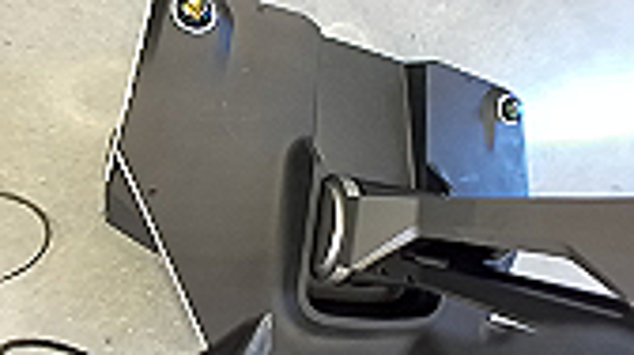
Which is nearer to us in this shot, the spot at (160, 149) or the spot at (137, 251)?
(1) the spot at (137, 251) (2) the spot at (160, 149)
2
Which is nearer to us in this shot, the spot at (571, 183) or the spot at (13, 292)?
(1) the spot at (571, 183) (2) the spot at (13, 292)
2
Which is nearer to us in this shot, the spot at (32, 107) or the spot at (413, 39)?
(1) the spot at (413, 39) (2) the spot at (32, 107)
2
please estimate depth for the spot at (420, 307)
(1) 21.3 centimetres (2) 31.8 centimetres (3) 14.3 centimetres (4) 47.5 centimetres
4
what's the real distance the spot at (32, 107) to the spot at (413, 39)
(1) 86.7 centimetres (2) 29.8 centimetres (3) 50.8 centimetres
1
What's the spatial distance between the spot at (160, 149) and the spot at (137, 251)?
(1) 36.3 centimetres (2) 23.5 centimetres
1
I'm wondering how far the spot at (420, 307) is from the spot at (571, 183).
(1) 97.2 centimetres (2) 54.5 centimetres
1
